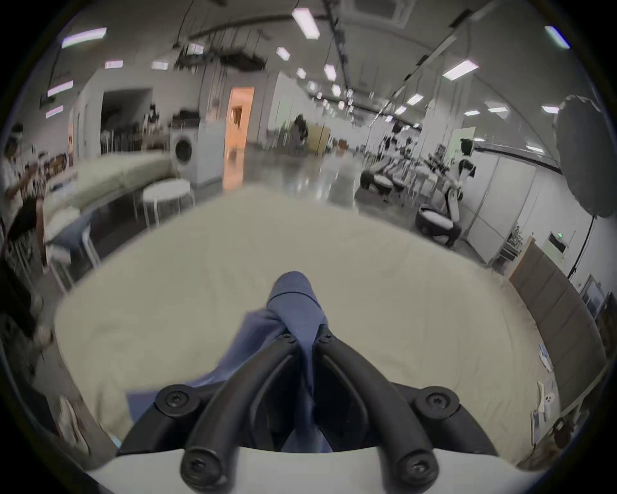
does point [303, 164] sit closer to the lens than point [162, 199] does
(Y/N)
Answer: N.
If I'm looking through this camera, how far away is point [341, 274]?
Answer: 51.2 cm.
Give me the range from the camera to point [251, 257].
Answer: 49.2 cm.
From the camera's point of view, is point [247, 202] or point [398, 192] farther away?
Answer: Point [398, 192].
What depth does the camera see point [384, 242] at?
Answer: 74.7 cm.
